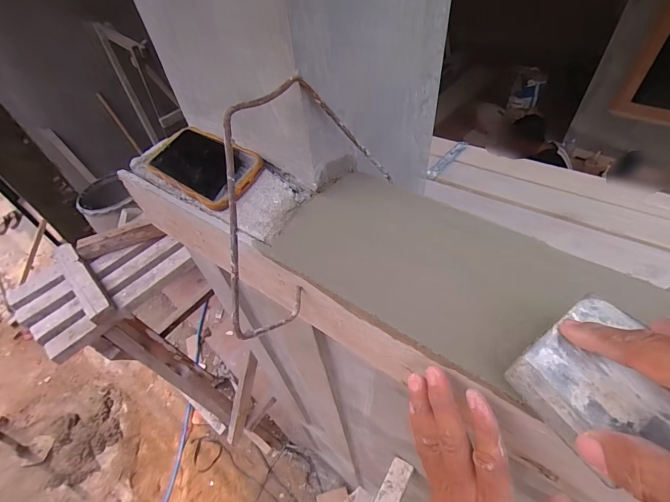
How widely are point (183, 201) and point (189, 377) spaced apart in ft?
3.03

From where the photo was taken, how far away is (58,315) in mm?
836

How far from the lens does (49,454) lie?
184.5cm

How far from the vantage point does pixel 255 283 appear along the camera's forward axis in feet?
1.29

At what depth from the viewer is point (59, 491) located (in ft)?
5.71

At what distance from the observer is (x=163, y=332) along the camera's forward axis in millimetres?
1462

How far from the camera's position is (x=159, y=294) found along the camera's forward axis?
227.4 centimetres

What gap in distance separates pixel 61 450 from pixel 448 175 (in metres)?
2.42

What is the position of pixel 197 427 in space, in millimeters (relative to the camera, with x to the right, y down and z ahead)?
(-785, 1011, 1894)

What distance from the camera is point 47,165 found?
7.096 feet

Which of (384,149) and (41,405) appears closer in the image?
(384,149)

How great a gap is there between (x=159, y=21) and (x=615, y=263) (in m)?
0.85

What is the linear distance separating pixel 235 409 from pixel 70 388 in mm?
1485

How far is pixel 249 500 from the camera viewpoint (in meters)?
1.59

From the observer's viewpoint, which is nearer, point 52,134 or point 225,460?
point 225,460

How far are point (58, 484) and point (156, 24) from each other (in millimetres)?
2391

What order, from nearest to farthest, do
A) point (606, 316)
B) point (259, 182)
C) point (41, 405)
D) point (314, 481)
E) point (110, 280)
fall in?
point (606, 316), point (259, 182), point (110, 280), point (314, 481), point (41, 405)

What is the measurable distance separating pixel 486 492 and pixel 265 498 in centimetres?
178.4

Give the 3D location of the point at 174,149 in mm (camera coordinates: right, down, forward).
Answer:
(-201, -127, 415)

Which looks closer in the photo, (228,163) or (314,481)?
(228,163)

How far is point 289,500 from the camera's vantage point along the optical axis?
159.6 cm

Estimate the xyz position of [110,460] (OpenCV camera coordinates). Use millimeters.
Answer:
(-1267, 1183, 1868)

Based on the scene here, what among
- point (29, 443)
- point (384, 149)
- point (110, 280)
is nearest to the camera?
point (384, 149)
